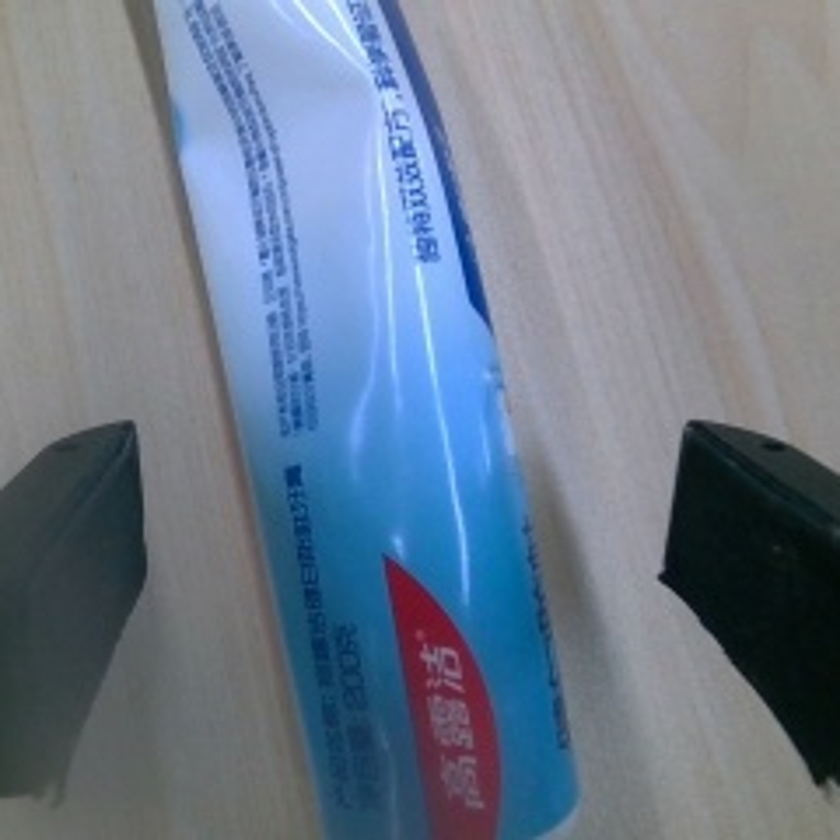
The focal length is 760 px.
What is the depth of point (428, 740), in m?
0.096
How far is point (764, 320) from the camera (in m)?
0.142
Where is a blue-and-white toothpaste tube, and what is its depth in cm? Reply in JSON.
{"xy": [337, 253], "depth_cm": 10.6}
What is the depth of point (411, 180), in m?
0.104
